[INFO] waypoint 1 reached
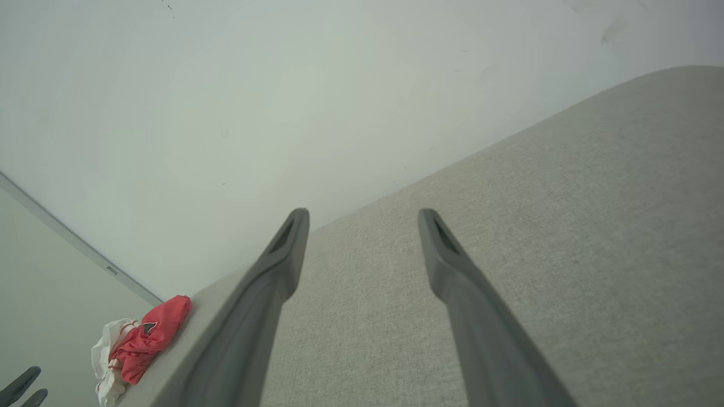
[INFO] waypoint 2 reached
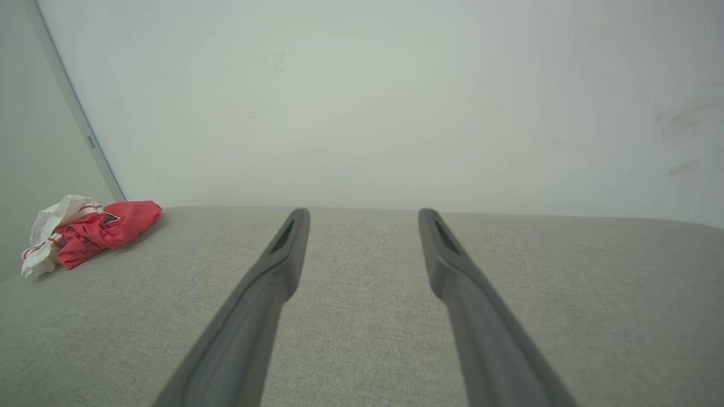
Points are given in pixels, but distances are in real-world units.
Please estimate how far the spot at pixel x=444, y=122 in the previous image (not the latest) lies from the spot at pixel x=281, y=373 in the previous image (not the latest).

Measured in 3D, the distance from the spot at pixel x=444, y=122 in the previous image (not the latest) to the spot at pixel x=281, y=373 in the previous image (not the latest) is 51.5 centimeters.

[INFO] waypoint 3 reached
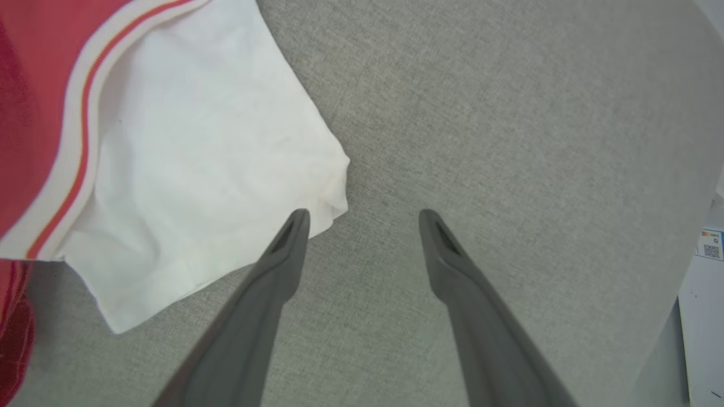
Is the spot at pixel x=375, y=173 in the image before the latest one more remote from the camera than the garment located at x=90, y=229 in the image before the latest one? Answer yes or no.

Yes

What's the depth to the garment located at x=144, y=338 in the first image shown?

Along the camera's viewing axis, the garment located at x=144, y=338 in the first image shown is 46.1 centimeters out.

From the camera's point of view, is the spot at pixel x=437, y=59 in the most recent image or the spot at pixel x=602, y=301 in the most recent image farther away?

Seen from the camera, of the spot at pixel x=602, y=301 in the most recent image and the spot at pixel x=437, y=59 in the most recent image the further one is the spot at pixel x=602, y=301 in the most recent image.

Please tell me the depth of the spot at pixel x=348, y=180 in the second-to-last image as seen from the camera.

The camera is separated from the spot at pixel x=348, y=180 in the second-to-last image by 65.3 centimeters.

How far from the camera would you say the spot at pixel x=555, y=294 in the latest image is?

The photo places the spot at pixel x=555, y=294 in the latest image at a depth of 17.7 centimeters.

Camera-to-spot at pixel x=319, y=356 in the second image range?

The spot at pixel x=319, y=356 in the second image sits 22.8 centimeters from the camera.

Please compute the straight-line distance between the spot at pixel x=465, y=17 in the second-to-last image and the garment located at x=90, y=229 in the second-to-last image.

Between the spot at pixel x=465, y=17 in the second-to-last image and the garment located at x=90, y=229 in the second-to-last image, the distance is 69.3 centimeters.

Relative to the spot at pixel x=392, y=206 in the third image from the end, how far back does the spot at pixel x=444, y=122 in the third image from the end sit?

The difference in camera distance, the spot at pixel x=444, y=122 in the third image from the end minus the spot at pixel x=392, y=206 in the third image from the end, is 13.3 centimeters.

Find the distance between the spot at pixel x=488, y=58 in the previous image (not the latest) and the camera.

The spot at pixel x=488, y=58 in the previous image (not the latest) is at a depth of 47.8 centimeters.

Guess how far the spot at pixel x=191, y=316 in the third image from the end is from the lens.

The spot at pixel x=191, y=316 in the third image from the end is at a depth of 55.3 centimeters.

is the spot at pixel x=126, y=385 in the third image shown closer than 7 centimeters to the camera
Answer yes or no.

No

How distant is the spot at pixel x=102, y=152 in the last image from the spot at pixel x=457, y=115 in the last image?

The straight-line distance between the spot at pixel x=457, y=115 in the last image and the spot at pixel x=102, y=152 in the last image is 17.5 centimeters.

